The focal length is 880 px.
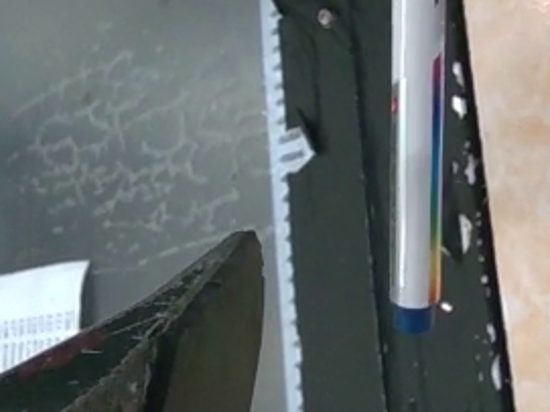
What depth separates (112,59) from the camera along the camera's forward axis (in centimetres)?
60.8

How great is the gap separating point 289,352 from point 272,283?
38 millimetres

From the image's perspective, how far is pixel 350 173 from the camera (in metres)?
0.45

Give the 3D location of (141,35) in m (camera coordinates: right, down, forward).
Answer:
(-0.084, -0.112, 0.590)

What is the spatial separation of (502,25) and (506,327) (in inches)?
5.58

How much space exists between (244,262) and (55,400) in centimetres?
4.5

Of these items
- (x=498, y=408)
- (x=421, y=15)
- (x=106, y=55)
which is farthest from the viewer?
(x=106, y=55)

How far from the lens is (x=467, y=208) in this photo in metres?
0.41

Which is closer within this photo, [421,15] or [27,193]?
[421,15]

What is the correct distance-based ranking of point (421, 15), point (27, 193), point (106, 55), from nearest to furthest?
point (421, 15) < point (106, 55) < point (27, 193)

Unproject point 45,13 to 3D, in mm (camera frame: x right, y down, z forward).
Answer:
(-164, -142, 673)

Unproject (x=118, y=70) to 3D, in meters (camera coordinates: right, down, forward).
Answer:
(-0.100, -0.091, 0.602)

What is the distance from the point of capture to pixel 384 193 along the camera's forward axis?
0.44 m

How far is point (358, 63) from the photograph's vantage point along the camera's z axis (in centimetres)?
45.7

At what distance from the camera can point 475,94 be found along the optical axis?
0.41 m

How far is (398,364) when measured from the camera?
16.89 inches

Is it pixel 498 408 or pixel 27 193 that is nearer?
pixel 498 408

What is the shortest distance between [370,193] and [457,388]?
0.347 ft

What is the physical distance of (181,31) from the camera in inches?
22.12

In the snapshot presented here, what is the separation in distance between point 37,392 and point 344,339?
374mm

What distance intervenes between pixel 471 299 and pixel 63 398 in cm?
34.0

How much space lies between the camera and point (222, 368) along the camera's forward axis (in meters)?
0.11
